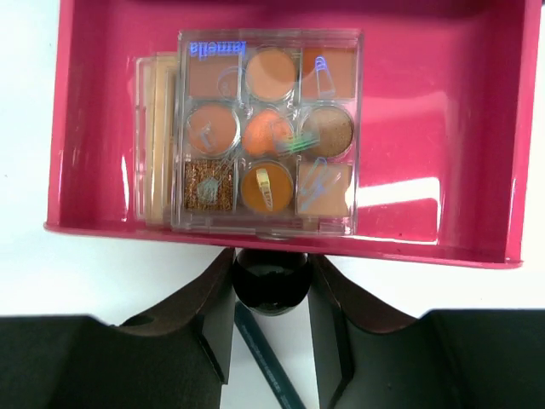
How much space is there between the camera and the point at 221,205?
11.7 centimetres

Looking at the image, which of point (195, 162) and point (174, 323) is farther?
point (195, 162)

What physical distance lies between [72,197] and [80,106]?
0.038 m

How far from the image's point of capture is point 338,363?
7.9 centimetres

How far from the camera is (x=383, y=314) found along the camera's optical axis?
78 mm

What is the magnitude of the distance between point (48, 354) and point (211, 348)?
0.191 feet

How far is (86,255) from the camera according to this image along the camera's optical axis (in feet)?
0.780

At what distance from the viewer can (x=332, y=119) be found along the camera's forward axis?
0.117 meters

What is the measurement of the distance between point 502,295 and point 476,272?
0.074 feet

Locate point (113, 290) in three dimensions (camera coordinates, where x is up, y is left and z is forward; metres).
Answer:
(-0.058, 0.117, 0.237)

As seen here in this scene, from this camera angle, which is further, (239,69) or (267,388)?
(267,388)

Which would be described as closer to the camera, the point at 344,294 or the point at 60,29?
the point at 344,294

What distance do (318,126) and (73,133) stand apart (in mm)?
101

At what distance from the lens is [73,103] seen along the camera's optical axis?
0.444ft

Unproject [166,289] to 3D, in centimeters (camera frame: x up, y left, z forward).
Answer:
(-5.6, 7.8, 23.3)

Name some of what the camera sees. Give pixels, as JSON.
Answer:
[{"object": "tan palette", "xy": [153, 136]}, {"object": "pink drawer", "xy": [426, 128]}]

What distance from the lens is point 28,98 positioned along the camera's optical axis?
240 millimetres

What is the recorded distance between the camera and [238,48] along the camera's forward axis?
112 millimetres
